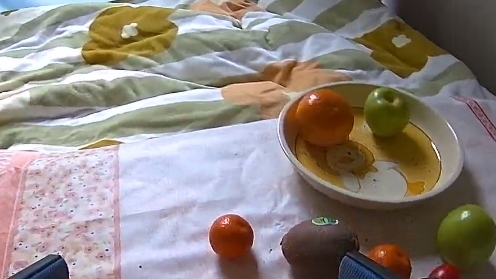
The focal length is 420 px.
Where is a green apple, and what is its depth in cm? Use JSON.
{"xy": [466, 235], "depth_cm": 29.5}
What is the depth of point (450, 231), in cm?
30.7
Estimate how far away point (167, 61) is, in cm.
96.3
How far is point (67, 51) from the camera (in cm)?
105.9
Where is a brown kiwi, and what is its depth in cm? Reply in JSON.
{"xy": [321, 240], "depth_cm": 31.3}
